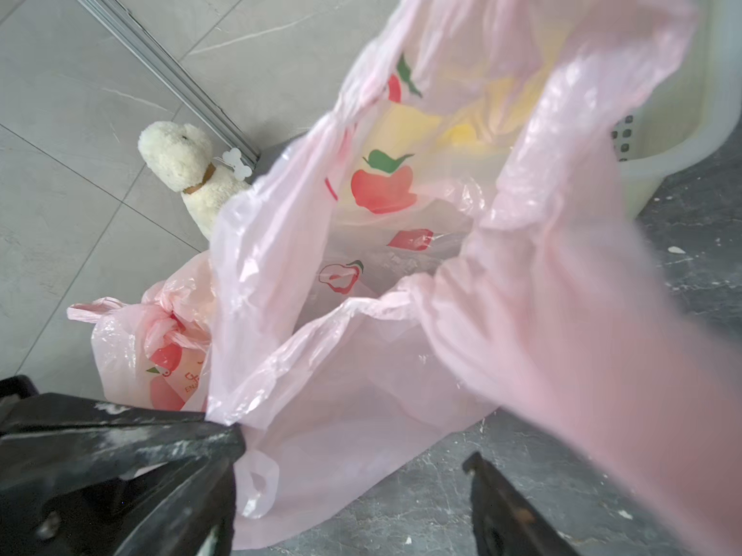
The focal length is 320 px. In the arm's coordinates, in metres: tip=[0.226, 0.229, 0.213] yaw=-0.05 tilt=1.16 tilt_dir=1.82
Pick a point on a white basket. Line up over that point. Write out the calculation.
White basket: pixel (707, 117)
Going straight down, the gripper lands at: (513, 507)
Offset right in the picture ≈ 0.160 m
Offset up in the picture ≈ 0.157 m
Picture right, in the arm's axes = (cos(yaw), sin(yaw)) = (cos(-0.05), sin(-0.05)) = (0.999, -0.050)
Picture up, in the arm's axes = (-sin(yaw), cos(yaw)) = (0.050, 0.999)
Move = offset right × picture right + offset up × picture up = 0.160 × (0.999, -0.050) + 0.157 × (0.050, 0.999) = (0.168, 0.149) m
New position = tip + move = (0.226, 0.229) + (0.168, 0.149) = (0.394, 0.378) m
Length of the move = √(0.168² + 0.149²) = 0.225 m
Lined up before the move (within 0.02 m)? 0.225 ≥ 0.02, so no
